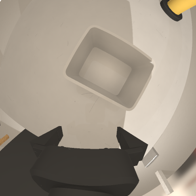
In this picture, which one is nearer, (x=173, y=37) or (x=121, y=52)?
(x=121, y=52)

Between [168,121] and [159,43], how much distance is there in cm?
22.2

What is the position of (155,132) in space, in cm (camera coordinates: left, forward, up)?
(-17.1, 21.9, -10.5)

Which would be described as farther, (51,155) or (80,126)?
(80,126)

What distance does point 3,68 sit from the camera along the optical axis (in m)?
0.166

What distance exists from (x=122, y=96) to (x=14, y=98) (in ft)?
0.963

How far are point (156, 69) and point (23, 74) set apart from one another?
1.092 ft

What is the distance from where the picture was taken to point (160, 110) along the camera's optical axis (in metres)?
0.202

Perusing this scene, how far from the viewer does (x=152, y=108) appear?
0.658ft

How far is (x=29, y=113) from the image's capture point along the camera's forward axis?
19.9 cm

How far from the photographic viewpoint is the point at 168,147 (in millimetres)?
1438

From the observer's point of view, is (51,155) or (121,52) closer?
(51,155)

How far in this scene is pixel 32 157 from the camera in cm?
32.6

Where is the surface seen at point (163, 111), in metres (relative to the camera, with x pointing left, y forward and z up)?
(-0.178, 0.203, -0.037)

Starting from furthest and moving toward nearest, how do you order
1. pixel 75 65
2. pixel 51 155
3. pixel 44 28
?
pixel 44 28 > pixel 75 65 > pixel 51 155

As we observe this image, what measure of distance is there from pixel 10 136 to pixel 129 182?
2.682 metres

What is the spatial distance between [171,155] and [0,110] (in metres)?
4.368

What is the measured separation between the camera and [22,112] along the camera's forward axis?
0.199 meters

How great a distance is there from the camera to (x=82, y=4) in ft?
0.449

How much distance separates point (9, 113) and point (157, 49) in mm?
478

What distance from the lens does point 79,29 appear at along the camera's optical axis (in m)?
0.156

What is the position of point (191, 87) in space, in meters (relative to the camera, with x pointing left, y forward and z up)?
(-1.890, 1.125, 0.184)

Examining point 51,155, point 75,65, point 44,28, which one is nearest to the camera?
point 51,155
